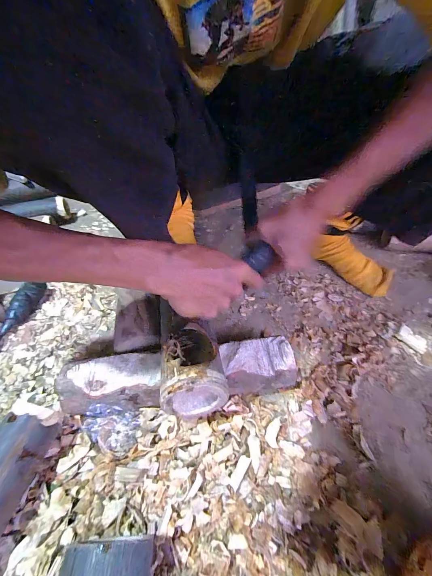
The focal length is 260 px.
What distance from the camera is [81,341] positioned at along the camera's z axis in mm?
437

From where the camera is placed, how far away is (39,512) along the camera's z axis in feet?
0.925

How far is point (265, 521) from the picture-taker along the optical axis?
0.278m

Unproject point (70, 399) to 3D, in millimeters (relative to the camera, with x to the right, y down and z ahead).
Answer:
(-181, 139, 325)

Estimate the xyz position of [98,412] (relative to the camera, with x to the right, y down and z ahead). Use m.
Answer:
(-0.147, 0.156, 0.326)

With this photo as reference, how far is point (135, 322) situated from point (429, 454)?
0.419 metres

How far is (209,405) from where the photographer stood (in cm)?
30.3

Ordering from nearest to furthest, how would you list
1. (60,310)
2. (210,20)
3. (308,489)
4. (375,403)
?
1. (210,20)
2. (308,489)
3. (375,403)
4. (60,310)

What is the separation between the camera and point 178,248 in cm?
25.7

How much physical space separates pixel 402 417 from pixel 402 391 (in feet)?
0.126

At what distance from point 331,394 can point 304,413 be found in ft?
0.176

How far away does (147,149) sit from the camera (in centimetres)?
30.9

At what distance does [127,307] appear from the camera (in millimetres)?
406

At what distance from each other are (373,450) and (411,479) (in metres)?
0.045

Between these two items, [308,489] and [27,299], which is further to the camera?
[27,299]

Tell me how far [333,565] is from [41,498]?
1.009ft

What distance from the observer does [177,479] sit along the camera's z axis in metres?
0.293

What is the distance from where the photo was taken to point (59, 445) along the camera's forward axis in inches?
12.94

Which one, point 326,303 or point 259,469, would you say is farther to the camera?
point 326,303

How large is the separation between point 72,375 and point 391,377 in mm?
449

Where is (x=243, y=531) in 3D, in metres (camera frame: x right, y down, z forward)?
(0.028, 0.250, 0.268)

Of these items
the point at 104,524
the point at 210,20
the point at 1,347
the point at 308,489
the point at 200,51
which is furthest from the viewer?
the point at 1,347

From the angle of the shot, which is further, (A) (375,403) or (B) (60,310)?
(B) (60,310)
